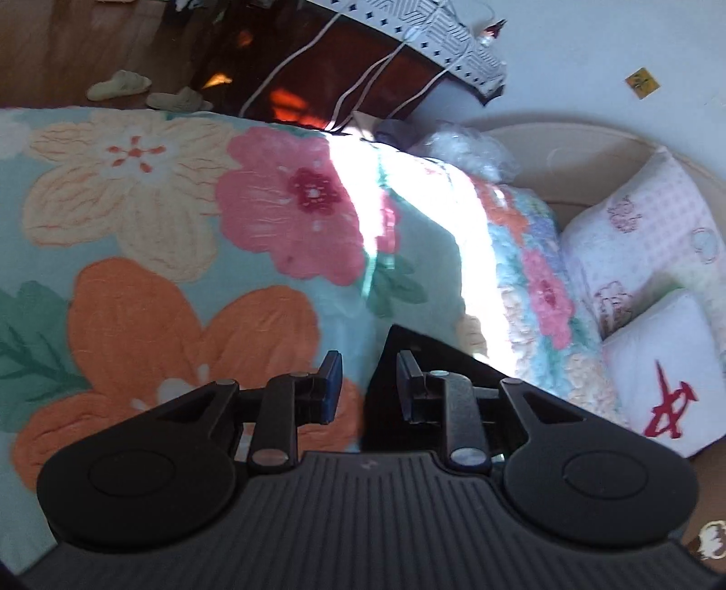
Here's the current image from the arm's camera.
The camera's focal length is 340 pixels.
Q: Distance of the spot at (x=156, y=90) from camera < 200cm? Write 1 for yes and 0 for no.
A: 1
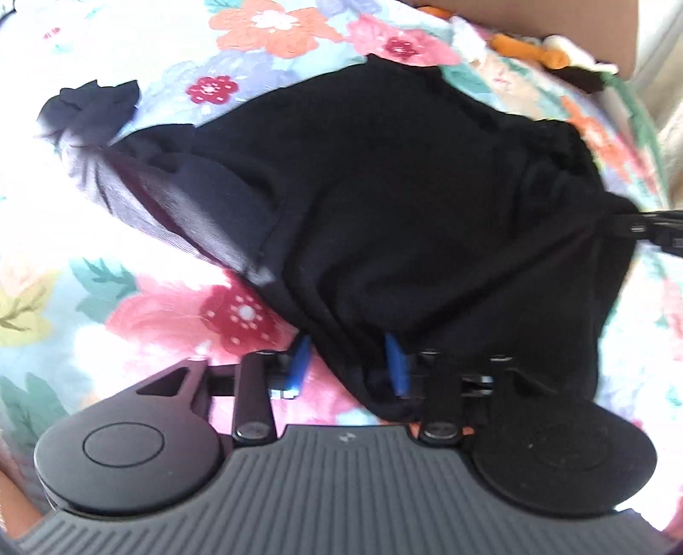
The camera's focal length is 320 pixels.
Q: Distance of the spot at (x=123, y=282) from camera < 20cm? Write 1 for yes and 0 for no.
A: 1
